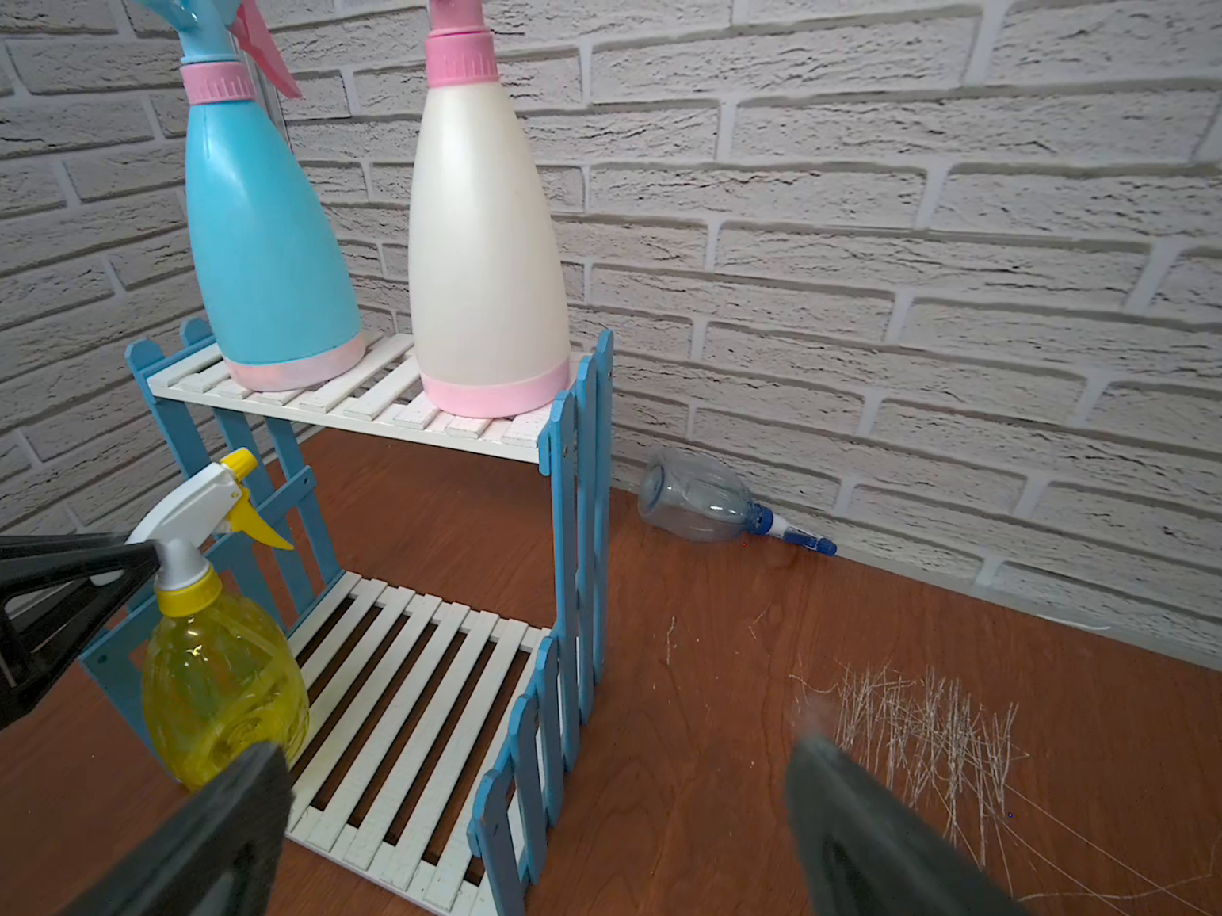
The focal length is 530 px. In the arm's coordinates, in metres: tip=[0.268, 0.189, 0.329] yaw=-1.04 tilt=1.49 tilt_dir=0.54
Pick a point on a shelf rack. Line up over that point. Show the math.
Shelf rack: at (371, 401)
Where the gripper would land: below the picture
Gap right in the picture ~ -0.104 m
Gap up in the picture ~ 0.227 m
Picture right, in the arm's axes = (cos(yaw), sin(yaw)) = (cos(-1.04), sin(-1.04)) = (0.506, -0.862)
Picture up, in the arm's axes = (-sin(yaw), cos(yaw)) = (0.862, 0.506)
Move = gap right * picture right + gap up * picture up = -0.104 * (0.506, -0.862) + 0.227 * (0.862, 0.506) = (0.143, 0.205) m
Target = tip + move = (0.268, 0.189) + (0.143, 0.205) = (0.411, 0.394) m
Length of the move = sqrt(0.143**2 + 0.205**2) = 0.250 m
Lined up before the move (within 0.02 m)? 0.250 >= 0.02, so no
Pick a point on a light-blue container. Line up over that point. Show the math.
Light-blue container: at (276, 285)
Where the gripper would land: below the picture
Gap right in the picture ~ -0.149 m
Gap up in the picture ~ 0.246 m
Picture right, in the arm's axes = (cos(yaw), sin(yaw)) = (cos(-1.04), sin(-1.04)) = (0.506, -0.862)
Picture up, in the arm's axes = (-sin(yaw), cos(yaw)) = (0.862, 0.506)
Move = gap right * picture right + gap up * picture up = -0.149 * (0.506, -0.862) + 0.246 * (0.862, 0.506) = (0.137, 0.253) m
Target = tip + move = (0.268, 0.189) + (0.137, 0.253) = (0.405, 0.442) m
Length of the move = sqrt(0.137**2 + 0.253**2) = 0.288 m
Lined up before the move (within 0.02 m)? 0.288 >= 0.02, so no
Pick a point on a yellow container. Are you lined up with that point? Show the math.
Yellow container: at (223, 688)
Where the gripper would land: below the picture
Gap right in the picture ~ -0.206 m
Gap up in the picture ~ 0.152 m
Picture right, in the arm's axes = (cos(yaw), sin(yaw)) = (cos(-1.04), sin(-1.04)) = (0.506, -0.862)
Picture up, in the arm's axes = (-sin(yaw), cos(yaw)) = (0.862, 0.506)
Move = gap right * picture right + gap up * picture up = -0.206 * (0.506, -0.862) + 0.152 * (0.862, 0.506) = (0.027, 0.254) m
Target = tip + move = (0.268, 0.189) + (0.027, 0.254) = (0.295, 0.443) m
Length of the move = sqrt(0.027**2 + 0.254**2) = 0.255 m
Lined up (within 0.02 m)? 0.255 >= 0.02, so no
